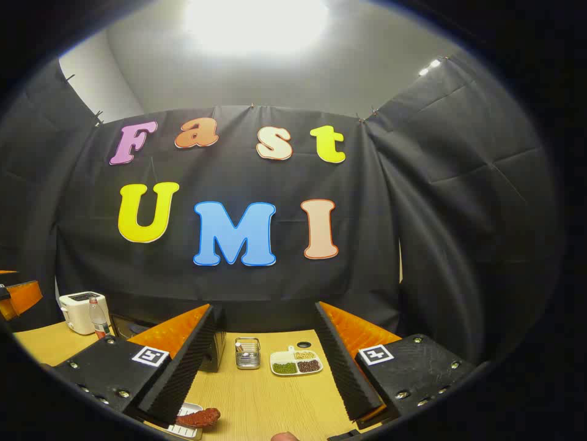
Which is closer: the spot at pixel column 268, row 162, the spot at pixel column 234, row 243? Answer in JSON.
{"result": "spot at pixel column 234, row 243"}

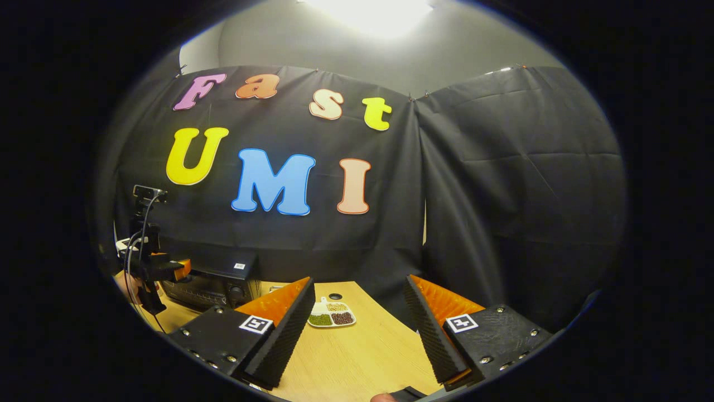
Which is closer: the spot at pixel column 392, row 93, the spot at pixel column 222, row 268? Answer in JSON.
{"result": "spot at pixel column 222, row 268"}

